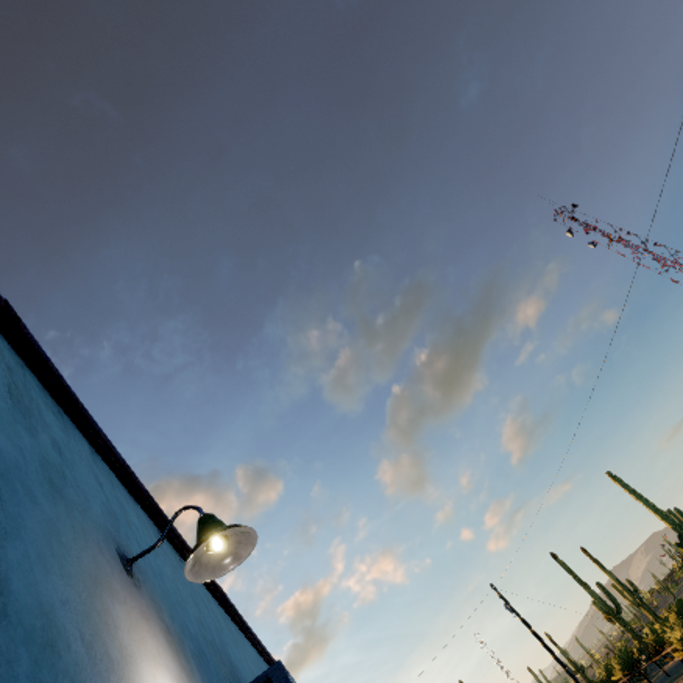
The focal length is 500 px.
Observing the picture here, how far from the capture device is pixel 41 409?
3017 millimetres

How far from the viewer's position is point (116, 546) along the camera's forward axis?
119 inches

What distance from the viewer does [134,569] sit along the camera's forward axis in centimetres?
315

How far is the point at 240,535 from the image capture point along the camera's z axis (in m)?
3.09

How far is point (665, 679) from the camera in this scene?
2412 cm

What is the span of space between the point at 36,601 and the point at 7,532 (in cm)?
25

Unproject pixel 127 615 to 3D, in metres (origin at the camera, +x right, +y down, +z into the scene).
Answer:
(-1.08, 1.38, 2.52)

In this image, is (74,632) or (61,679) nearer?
(61,679)

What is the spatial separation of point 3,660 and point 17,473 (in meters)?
0.97

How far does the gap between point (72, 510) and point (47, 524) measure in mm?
461

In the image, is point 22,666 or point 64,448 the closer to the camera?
point 22,666

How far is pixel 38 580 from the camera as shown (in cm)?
176

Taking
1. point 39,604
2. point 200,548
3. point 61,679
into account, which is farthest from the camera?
point 200,548

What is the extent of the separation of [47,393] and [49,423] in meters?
0.45

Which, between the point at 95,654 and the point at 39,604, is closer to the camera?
the point at 39,604

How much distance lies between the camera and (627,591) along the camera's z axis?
4585cm

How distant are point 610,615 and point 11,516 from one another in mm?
45119

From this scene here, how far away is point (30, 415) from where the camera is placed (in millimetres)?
2730

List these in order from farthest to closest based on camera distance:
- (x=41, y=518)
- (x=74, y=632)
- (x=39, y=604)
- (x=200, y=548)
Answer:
(x=200, y=548), (x=41, y=518), (x=74, y=632), (x=39, y=604)

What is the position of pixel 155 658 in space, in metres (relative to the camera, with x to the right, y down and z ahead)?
(-0.96, 1.65, 2.59)

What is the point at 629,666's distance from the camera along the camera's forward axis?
33755 millimetres

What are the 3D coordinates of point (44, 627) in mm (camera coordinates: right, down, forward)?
(-966, 933, 1626)

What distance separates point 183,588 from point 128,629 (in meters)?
2.20
